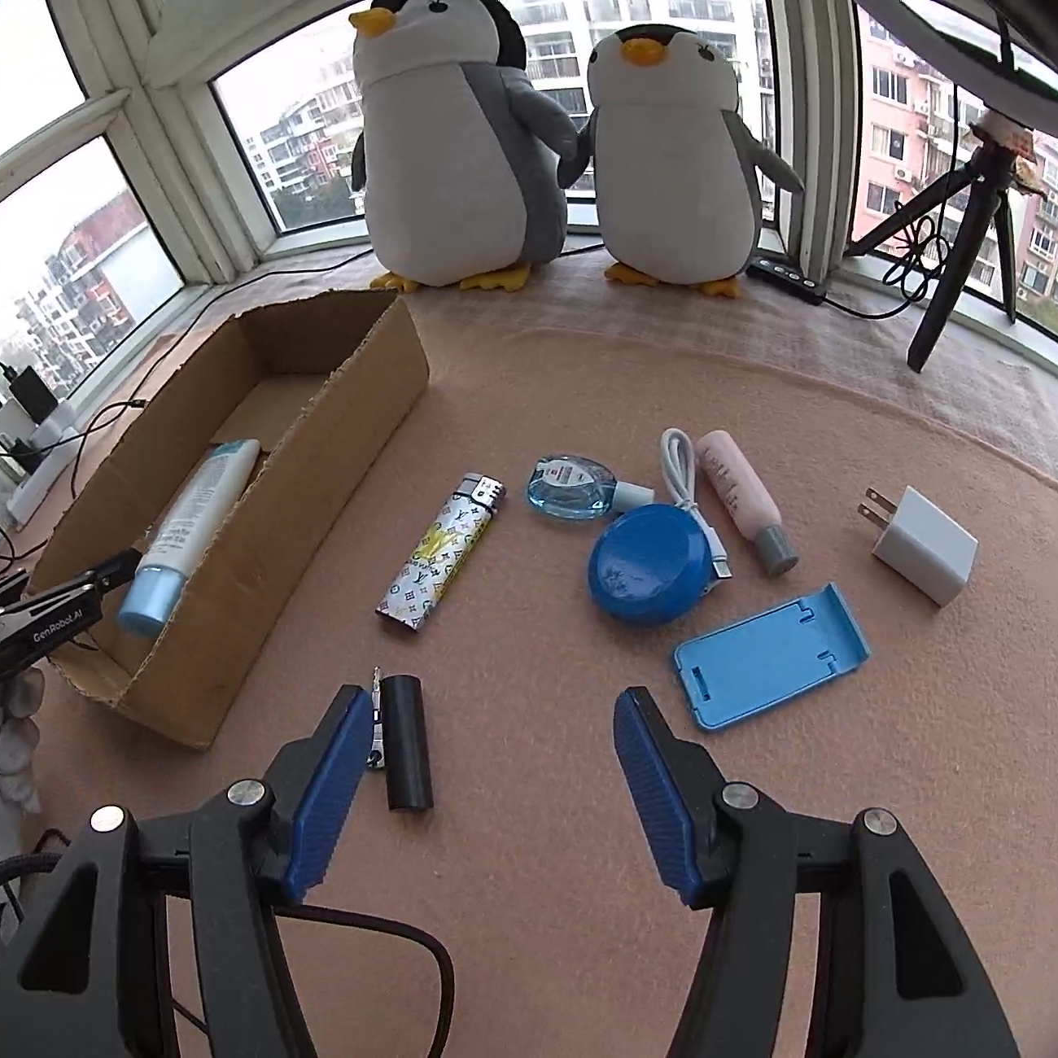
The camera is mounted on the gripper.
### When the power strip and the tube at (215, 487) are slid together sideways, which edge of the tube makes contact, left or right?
Right

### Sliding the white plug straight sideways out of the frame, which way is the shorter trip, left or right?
Right

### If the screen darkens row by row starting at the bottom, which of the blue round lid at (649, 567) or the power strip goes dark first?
The blue round lid

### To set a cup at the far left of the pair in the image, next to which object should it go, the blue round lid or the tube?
The tube

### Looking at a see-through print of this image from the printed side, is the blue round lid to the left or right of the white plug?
Left

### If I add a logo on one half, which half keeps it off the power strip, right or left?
Left

